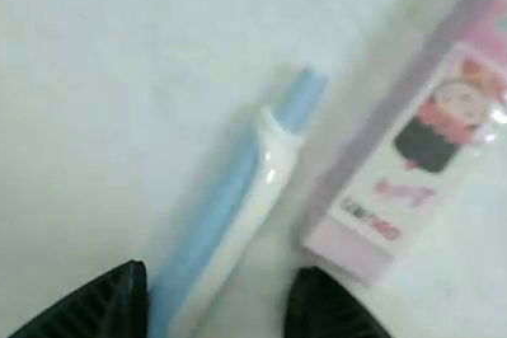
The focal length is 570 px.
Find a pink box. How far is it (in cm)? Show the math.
Pixel: (442, 116)
Opposite edges: (401, 78), (488, 144)
Span in the image = sqrt((488 - 401)**2 + (144 - 78)**2) = 109 px
Real span ~ 2.0 cm
Distance = focal length * real span / span in the image = 570 * 2.0 / 109 = 10.5 cm
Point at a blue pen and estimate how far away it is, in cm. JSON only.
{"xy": [226, 211], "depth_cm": 12.4}
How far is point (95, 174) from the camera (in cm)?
12.7
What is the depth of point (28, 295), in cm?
13.7
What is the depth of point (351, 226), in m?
0.117
